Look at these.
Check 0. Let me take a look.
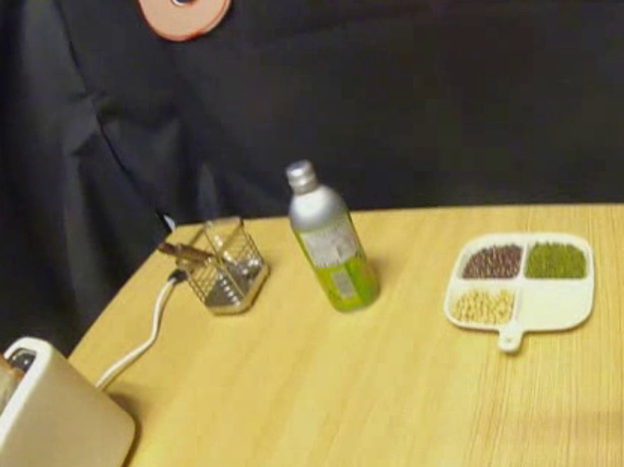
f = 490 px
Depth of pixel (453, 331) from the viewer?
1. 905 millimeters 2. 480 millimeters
2.
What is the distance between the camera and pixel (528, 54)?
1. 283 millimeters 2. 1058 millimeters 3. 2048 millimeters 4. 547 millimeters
4.
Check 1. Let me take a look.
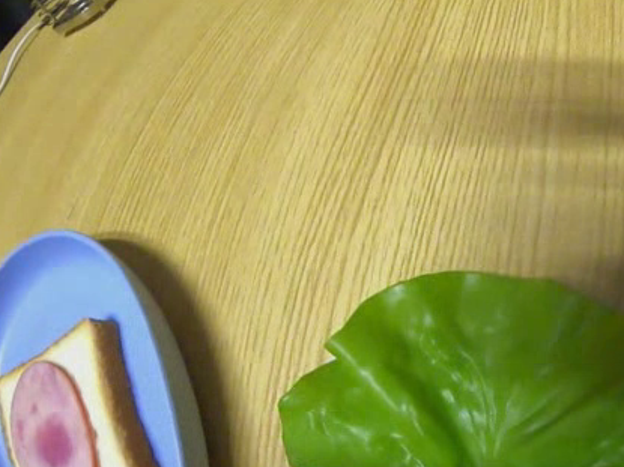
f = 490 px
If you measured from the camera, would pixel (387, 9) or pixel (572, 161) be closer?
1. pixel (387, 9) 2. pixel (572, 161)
2.
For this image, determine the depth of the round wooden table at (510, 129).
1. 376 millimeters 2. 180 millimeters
2.
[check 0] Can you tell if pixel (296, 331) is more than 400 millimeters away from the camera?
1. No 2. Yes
2.
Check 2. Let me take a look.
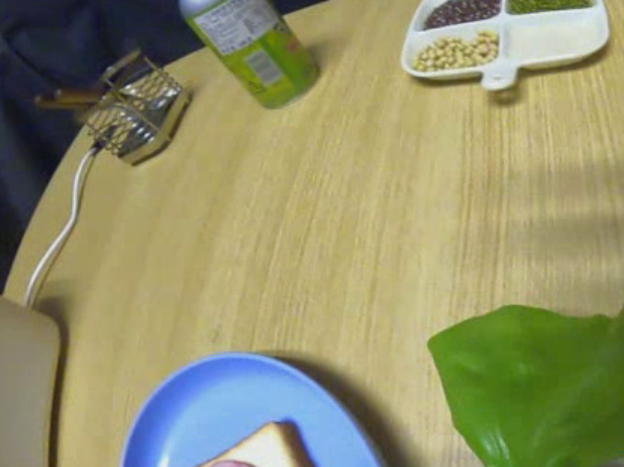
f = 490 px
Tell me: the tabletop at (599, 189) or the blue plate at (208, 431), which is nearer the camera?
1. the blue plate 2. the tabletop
2.
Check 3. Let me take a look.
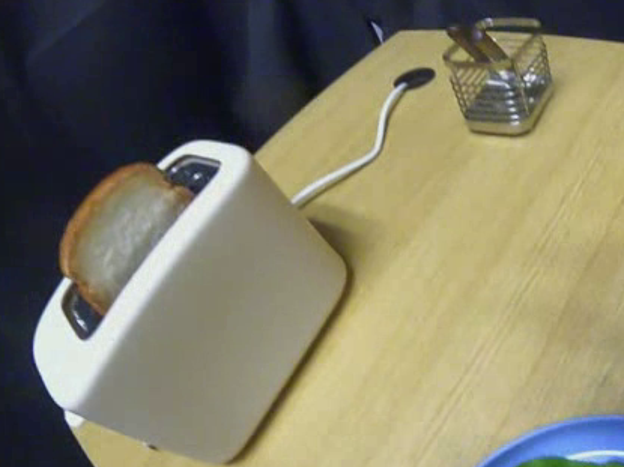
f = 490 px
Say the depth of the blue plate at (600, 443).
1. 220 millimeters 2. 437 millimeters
1.
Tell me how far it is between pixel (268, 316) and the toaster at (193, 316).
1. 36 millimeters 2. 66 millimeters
2.
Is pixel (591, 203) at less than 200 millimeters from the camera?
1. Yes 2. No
2.
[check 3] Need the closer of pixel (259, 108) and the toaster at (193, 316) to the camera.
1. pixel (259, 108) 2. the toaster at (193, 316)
2.
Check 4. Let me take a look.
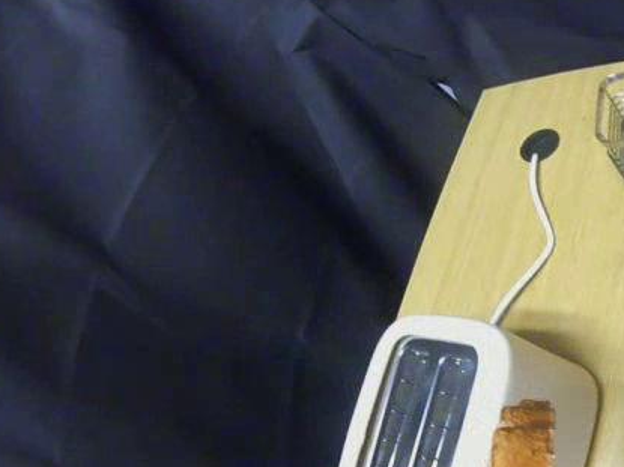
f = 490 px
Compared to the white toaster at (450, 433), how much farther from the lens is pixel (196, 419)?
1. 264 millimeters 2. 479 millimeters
2.
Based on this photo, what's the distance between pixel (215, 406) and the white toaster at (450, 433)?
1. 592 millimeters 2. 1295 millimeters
1.
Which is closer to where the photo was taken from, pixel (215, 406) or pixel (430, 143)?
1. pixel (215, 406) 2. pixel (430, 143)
1.
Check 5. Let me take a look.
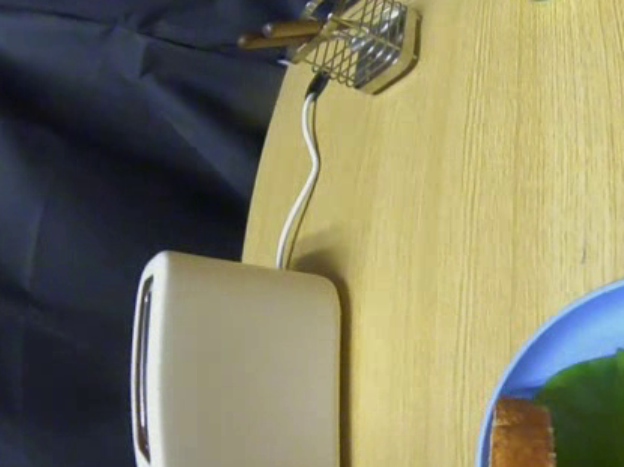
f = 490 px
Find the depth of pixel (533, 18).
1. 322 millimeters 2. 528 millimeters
1.
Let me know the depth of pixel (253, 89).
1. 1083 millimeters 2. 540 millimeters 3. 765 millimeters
1.
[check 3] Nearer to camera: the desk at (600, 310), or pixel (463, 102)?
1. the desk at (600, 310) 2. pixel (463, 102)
1.
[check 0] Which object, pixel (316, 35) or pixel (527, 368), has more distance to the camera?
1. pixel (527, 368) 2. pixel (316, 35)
2.
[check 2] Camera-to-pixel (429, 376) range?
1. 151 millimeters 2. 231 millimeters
2.
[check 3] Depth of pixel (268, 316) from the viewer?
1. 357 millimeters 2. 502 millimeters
1.
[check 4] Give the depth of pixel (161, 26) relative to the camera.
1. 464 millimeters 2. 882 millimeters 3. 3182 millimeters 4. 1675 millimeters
2.
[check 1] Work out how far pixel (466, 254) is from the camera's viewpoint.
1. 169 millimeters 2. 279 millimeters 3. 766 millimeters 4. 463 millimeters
1.
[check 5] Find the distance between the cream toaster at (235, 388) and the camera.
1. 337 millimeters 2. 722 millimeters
1.
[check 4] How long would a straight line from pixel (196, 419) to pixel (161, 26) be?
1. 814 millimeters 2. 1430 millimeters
1.
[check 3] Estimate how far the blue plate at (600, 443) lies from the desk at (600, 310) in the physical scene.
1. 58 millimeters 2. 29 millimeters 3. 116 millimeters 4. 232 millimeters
3.
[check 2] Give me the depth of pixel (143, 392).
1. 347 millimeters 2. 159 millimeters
1.
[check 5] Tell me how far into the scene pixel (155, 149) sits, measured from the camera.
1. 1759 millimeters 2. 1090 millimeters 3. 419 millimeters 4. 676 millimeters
2.
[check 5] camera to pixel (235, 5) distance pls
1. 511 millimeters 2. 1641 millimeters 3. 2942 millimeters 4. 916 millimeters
4.
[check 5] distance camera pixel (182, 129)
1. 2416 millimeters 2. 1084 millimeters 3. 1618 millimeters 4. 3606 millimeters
2.
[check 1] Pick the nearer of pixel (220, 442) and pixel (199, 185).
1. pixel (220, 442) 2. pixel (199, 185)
1.
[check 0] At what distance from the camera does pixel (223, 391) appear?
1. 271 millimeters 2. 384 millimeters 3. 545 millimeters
3.
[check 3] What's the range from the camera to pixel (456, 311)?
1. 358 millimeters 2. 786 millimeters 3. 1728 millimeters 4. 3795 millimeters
1.
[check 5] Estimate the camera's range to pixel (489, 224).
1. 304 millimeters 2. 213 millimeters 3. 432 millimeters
1.
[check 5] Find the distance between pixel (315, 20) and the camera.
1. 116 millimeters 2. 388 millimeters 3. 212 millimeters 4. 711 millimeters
2.
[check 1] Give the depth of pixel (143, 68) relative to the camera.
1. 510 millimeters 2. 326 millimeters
2.
